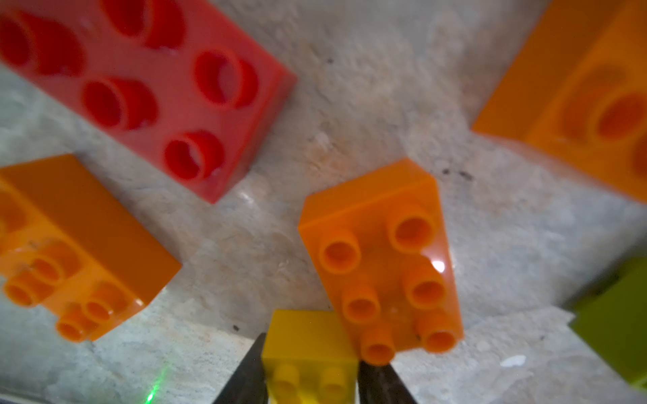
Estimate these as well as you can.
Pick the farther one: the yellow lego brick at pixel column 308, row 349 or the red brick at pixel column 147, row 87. yellow lego brick
